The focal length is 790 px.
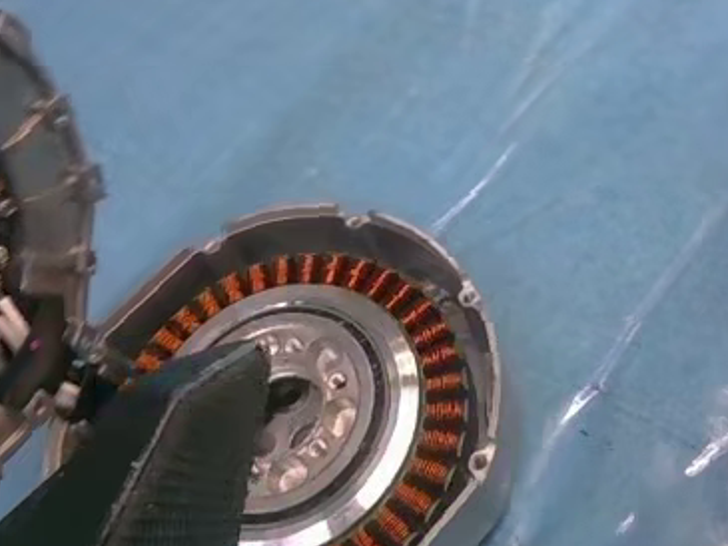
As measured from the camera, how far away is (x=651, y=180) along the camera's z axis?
0.197m

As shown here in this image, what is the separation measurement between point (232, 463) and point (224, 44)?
21.8cm

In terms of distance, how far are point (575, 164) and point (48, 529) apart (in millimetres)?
171

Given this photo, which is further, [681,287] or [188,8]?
[188,8]

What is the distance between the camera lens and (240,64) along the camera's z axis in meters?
0.274

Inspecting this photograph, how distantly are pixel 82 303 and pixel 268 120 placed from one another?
11.9 cm

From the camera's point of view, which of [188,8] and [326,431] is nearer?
[326,431]

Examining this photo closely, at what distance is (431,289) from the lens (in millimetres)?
161

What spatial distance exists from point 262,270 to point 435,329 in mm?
43

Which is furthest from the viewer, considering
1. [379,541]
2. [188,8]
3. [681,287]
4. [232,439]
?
[188,8]

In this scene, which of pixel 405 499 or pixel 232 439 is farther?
pixel 405 499

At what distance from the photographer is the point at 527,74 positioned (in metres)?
0.232

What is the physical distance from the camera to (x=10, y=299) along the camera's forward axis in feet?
0.456

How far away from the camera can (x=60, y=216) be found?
0.141 m

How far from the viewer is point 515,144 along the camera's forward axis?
0.218m

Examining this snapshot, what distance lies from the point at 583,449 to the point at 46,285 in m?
0.110

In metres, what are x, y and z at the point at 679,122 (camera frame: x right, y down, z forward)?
(0.085, -0.041, 0.205)

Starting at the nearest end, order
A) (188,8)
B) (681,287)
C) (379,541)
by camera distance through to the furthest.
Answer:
1. (379,541)
2. (681,287)
3. (188,8)

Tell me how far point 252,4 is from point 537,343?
0.178m

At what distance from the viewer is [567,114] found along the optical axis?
0.219m

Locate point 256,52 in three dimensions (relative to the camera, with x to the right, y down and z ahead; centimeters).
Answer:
(-3.6, -7.5, 27.5)

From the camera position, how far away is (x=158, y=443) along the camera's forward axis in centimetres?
7.5

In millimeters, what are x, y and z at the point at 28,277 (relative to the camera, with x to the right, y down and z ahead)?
(-57, 1, 141)
